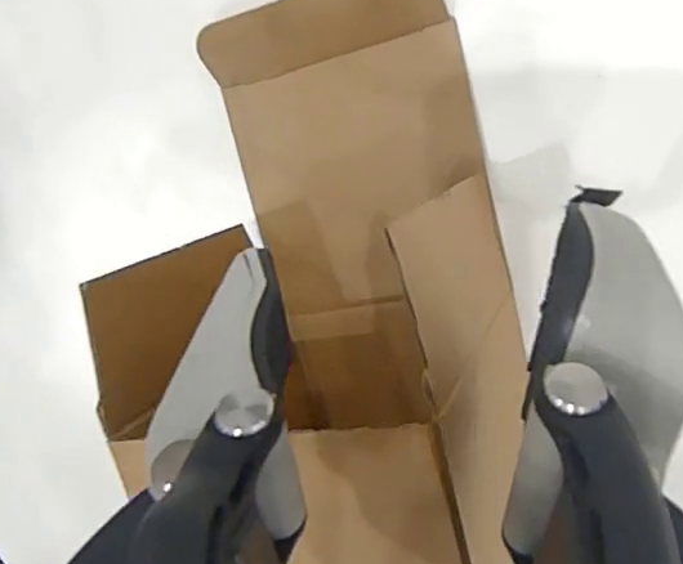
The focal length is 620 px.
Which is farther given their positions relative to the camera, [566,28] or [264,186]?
[264,186]

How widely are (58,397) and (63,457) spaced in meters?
0.033

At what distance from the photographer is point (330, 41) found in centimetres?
18.4

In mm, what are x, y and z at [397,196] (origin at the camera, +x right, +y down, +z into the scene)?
(17, -28, 190)

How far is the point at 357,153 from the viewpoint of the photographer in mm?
191

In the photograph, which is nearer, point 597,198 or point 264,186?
point 597,198

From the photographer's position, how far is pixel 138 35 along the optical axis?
0.212m

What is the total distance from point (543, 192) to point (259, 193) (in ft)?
0.306

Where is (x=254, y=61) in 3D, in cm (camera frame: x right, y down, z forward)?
(-2.8, -7.1, 19.6)

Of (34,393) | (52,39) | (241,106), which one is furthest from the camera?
(34,393)

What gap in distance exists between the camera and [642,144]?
6.24 inches

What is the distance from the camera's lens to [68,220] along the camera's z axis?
253 mm

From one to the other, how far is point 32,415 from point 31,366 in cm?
2.7

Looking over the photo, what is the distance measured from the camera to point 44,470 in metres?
0.313

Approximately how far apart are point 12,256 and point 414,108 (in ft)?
0.610

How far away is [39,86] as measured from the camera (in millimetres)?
237

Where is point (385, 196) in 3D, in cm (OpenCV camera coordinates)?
(1.3, -2.8, 19.2)

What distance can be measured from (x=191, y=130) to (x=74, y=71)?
51mm

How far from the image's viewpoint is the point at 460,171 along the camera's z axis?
0.179m

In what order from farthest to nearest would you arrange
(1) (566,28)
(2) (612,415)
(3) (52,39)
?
1. (3) (52,39)
2. (1) (566,28)
3. (2) (612,415)

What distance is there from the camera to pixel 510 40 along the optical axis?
16.4 cm

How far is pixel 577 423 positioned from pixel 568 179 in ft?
0.348
